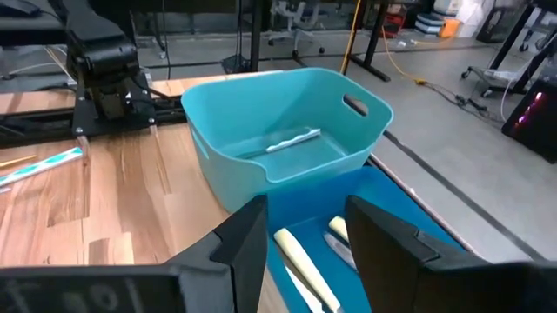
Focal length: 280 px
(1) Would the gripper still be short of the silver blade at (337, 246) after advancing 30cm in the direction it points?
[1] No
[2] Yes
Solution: 1
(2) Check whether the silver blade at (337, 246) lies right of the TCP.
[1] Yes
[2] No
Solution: 1
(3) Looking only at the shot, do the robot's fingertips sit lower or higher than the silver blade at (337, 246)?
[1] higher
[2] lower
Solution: 1
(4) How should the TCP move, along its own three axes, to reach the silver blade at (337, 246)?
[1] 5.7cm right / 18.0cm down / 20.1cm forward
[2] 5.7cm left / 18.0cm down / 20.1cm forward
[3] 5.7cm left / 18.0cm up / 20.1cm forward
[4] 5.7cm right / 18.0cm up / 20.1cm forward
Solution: 1
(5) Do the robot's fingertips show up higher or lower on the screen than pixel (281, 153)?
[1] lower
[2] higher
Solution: 1
